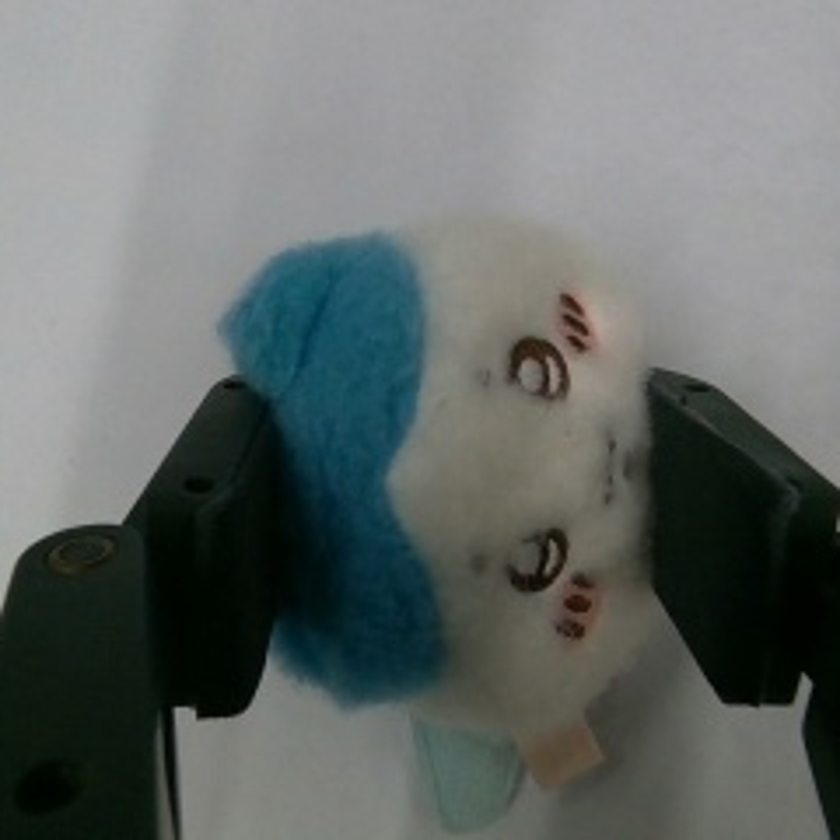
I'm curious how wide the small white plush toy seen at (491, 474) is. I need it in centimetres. Roughly 3.8 cm.
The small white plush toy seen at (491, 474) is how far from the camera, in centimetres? Roughly 7.3 cm.
